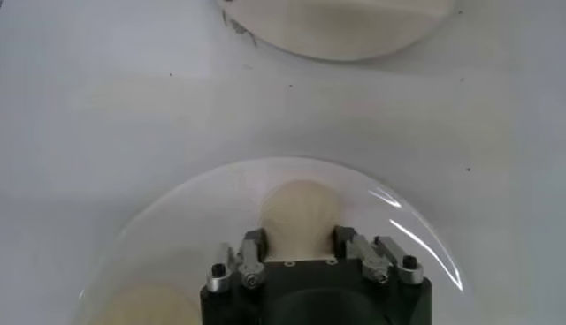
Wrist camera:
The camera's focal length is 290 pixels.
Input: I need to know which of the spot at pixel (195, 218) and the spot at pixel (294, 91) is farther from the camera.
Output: spot at pixel (294, 91)
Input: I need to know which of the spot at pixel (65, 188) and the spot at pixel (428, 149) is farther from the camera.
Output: spot at pixel (428, 149)
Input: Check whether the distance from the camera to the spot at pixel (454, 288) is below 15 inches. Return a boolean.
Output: true
